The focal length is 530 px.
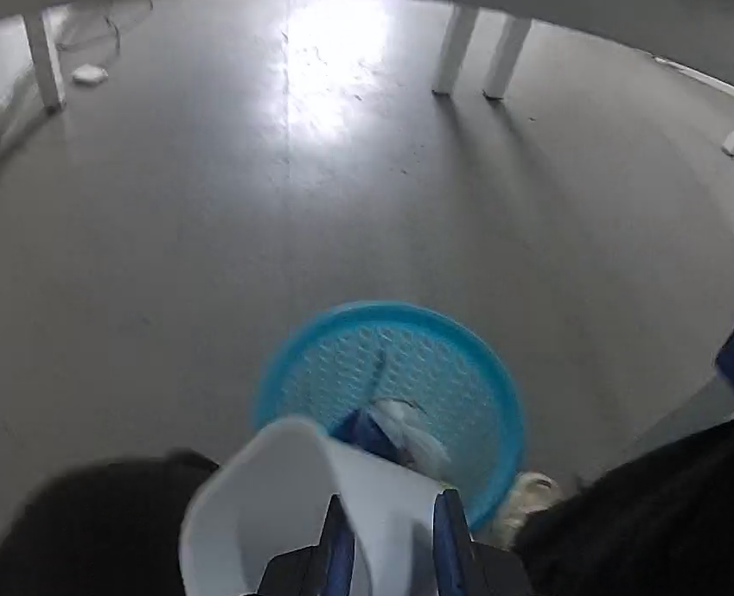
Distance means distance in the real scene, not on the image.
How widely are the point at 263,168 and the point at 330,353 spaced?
57.9 cm

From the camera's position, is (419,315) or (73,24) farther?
(73,24)

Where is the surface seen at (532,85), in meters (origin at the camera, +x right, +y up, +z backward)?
(0.472, 0.638, -1.425)

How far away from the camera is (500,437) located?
50.5cm

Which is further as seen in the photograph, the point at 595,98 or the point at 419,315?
the point at 595,98

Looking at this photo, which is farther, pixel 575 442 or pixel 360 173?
pixel 360 173

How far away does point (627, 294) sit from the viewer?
3.170ft

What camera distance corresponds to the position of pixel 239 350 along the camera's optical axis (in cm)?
76.6

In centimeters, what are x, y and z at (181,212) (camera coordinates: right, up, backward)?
(-33.4, 16.3, -91.6)

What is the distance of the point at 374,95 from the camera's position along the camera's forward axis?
1230mm

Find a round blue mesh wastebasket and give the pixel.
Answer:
[455, 376]

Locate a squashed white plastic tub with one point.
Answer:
(290, 504)

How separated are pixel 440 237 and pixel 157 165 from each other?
571mm

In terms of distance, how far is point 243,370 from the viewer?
2.447ft

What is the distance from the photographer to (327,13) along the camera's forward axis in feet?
4.96

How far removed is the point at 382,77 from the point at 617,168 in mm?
643

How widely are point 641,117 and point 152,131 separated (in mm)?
1413

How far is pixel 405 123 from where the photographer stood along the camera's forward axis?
46.25 inches

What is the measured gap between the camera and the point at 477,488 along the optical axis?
50.0cm
